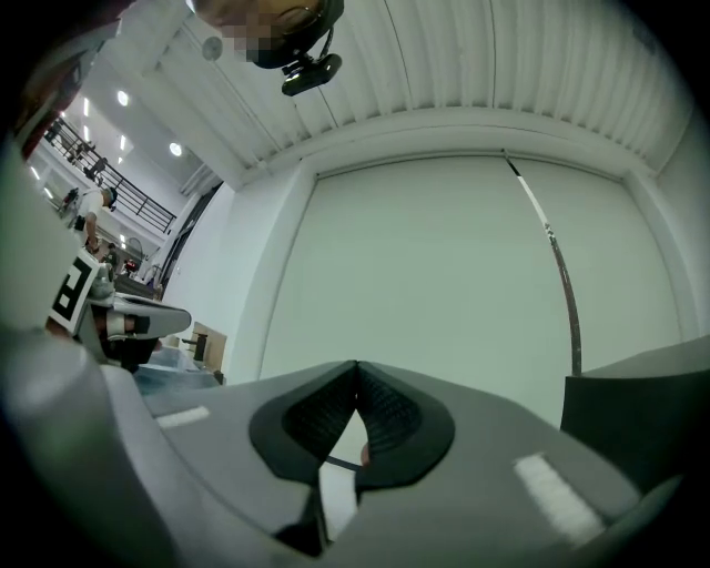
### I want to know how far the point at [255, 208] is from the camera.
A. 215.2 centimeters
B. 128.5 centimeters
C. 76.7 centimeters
B

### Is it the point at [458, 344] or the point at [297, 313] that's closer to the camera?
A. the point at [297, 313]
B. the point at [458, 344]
B

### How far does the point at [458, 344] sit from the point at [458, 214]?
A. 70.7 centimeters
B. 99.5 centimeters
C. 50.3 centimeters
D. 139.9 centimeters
A

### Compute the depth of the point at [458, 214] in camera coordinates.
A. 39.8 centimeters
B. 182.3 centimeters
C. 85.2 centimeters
C

